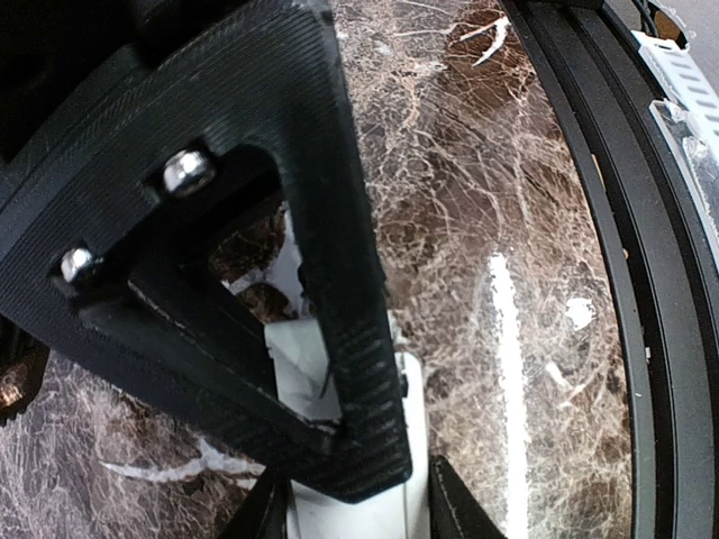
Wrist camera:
the spot at (x=547, y=248)-the spot at (x=520, y=518) closer to camera - the spot at (x=520, y=518)
sensor-to-spot at (x=519, y=265) distance - 0.12 metres
the spot at (x=636, y=309)–the spot at (x=519, y=265) distance - 0.05 metres
the spot at (x=463, y=439) compared to the spot at (x=130, y=134), nearer - the spot at (x=130, y=134)
3D dist the spot at (x=622, y=390) to the spot at (x=463, y=439) - 0.06 metres
